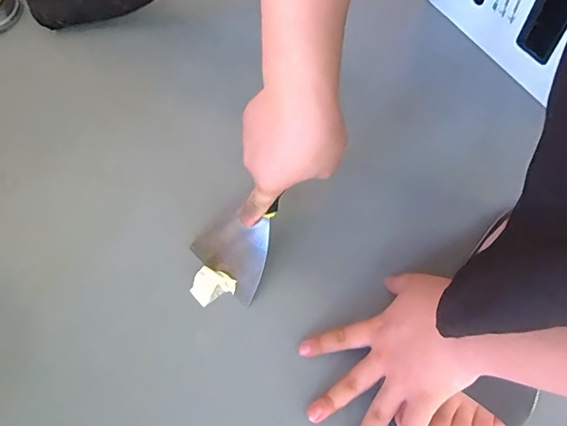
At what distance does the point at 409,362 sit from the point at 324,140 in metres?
0.190

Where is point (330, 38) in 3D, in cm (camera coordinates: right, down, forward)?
(3.3, -12.2, 31.2)

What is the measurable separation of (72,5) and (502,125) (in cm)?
62.7

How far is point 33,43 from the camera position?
2.286 feet

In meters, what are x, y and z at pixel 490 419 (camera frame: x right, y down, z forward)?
(0.173, 0.173, 0.372)

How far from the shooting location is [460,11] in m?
0.593

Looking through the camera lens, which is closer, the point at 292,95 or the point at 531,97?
the point at 292,95

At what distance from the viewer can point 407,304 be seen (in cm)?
38.0

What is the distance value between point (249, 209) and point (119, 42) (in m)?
0.411

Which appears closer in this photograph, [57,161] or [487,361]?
[487,361]

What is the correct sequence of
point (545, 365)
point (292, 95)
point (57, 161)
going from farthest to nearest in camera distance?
point (57, 161) → point (292, 95) → point (545, 365)

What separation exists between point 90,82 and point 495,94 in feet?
1.911

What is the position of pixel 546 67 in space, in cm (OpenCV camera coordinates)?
(30.3, -16.7, 51.2)

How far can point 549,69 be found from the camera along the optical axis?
1.670 ft

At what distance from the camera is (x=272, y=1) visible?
0.990 feet

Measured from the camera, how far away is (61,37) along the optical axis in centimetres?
69.3

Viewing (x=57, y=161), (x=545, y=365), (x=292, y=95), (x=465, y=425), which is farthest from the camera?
(x=57, y=161)

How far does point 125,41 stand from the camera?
0.671m

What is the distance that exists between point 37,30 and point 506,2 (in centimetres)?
66.7

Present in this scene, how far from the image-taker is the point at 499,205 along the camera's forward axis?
51.1 cm

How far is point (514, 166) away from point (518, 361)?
31.8cm

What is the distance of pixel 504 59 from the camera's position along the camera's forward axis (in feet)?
1.854

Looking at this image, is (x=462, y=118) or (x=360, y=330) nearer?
(x=360, y=330)
